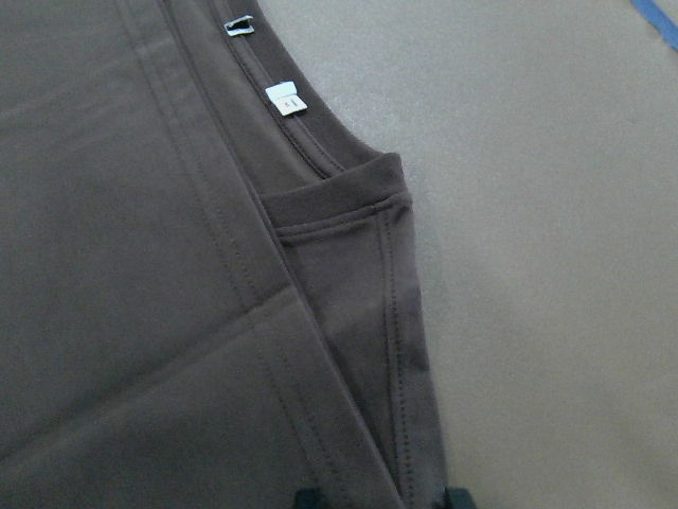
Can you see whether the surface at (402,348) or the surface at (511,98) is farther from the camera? the surface at (511,98)
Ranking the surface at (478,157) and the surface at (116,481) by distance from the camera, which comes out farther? the surface at (478,157)
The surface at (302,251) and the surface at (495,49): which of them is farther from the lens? the surface at (495,49)
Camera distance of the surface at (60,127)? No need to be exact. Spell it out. nine inches
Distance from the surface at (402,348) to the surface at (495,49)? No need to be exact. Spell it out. six inches
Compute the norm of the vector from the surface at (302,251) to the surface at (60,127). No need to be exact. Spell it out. five inches
